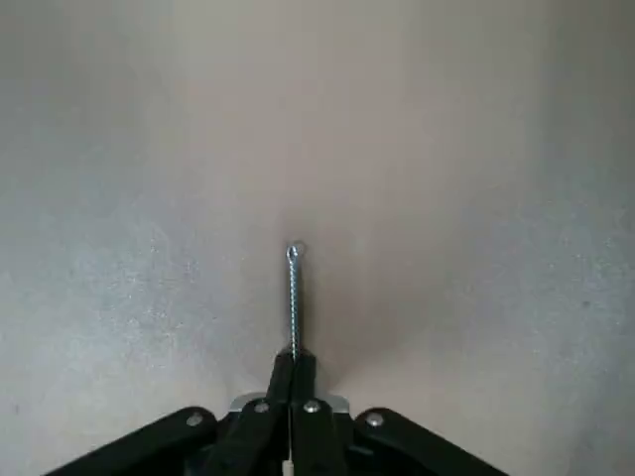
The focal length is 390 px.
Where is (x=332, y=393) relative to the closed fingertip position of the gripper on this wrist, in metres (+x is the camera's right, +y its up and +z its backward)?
(0.014, -0.008, -0.001)

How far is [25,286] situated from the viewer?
154 millimetres

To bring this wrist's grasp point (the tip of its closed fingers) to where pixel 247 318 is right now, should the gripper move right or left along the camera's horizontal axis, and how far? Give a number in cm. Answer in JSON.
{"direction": "left", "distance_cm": 2.0}

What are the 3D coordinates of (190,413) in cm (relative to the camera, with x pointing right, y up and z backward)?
(-3.5, -4.7, -10.3)

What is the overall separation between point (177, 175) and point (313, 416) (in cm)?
9.7

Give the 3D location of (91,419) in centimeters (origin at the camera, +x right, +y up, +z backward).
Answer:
(-9.7, -7.7, -16.3)

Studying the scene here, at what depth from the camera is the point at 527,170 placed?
0.451 feet

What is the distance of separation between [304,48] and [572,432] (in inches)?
7.20

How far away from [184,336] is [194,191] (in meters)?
0.059

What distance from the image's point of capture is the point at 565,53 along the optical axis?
130 millimetres

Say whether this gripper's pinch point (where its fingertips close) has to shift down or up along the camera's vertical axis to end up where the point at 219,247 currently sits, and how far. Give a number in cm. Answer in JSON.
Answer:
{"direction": "up", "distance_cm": 5.2}

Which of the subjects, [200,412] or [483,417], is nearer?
[200,412]

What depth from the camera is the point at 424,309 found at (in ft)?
0.487

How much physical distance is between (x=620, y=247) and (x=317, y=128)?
120 millimetres

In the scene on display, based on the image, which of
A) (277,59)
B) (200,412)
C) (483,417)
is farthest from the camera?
(483,417)

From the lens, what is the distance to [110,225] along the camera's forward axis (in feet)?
0.485

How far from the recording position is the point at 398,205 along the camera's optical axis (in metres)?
0.142

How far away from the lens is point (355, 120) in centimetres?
13.7

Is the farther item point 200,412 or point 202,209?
point 202,209

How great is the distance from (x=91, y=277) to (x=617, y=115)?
0.204m

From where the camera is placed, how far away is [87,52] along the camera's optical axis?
0.137 meters

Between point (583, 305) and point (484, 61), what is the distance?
98 millimetres

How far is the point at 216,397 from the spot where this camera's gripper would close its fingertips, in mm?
36

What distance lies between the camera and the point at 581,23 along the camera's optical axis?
0.421 ft

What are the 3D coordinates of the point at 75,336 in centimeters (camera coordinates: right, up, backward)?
(-10.0, -4.0, -15.7)

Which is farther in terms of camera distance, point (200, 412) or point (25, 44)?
point (25, 44)

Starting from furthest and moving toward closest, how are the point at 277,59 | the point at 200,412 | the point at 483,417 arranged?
the point at 483,417
the point at 277,59
the point at 200,412
